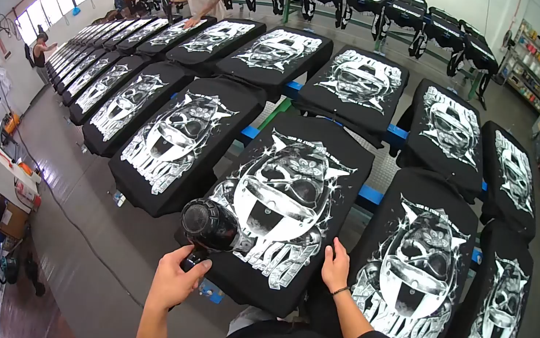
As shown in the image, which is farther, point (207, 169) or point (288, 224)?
point (207, 169)

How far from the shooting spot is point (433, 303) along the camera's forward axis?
0.445 metres

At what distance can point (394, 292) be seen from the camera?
1.613 feet

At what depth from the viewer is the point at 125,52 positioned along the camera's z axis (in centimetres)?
143.3

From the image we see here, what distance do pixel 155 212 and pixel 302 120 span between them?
0.627 meters

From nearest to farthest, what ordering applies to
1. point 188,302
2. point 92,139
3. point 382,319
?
point 382,319 → point 92,139 → point 188,302

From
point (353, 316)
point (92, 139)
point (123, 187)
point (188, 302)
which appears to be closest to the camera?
point (353, 316)

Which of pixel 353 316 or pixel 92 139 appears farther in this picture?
pixel 92 139

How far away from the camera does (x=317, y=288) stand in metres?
0.666

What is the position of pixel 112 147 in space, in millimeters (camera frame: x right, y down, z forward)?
(-749, -103, 873)

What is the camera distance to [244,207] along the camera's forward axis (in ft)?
2.204

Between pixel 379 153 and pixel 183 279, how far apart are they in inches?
74.88

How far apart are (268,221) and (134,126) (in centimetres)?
78.1

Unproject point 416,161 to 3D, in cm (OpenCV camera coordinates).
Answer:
(56.3, -3.3, 73.7)

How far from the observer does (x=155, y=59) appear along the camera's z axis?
1278mm

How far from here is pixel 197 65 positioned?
3.734ft

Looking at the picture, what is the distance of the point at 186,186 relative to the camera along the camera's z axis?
29.94 inches

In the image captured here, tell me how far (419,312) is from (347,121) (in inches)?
28.57

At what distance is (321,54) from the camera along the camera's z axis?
45.41 inches

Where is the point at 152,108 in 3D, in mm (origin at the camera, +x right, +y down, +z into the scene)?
(-573, -294, 966)

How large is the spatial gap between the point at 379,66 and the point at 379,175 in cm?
84.9

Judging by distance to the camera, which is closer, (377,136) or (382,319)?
(382,319)

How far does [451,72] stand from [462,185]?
2300mm
